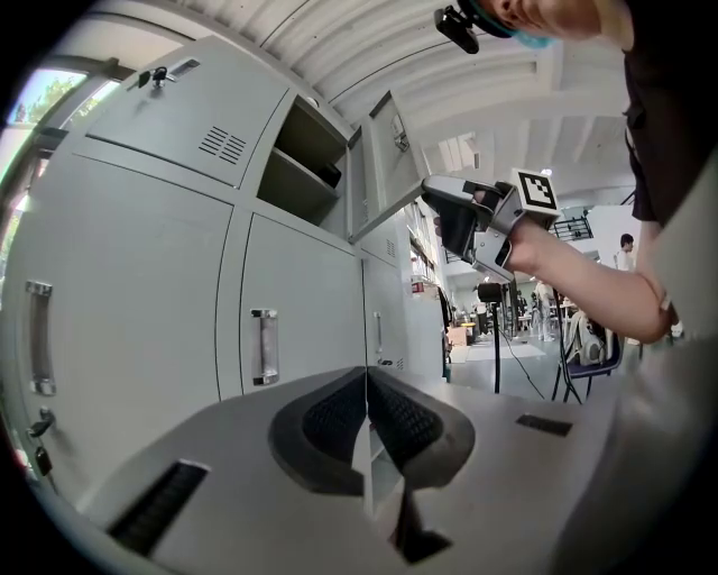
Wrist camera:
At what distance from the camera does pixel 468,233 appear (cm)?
23.3 centimetres.
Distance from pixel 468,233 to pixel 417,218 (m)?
5.363 metres.
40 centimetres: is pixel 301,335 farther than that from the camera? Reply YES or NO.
NO.
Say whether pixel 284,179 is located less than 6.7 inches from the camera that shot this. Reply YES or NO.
NO.
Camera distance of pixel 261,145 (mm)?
236 millimetres.
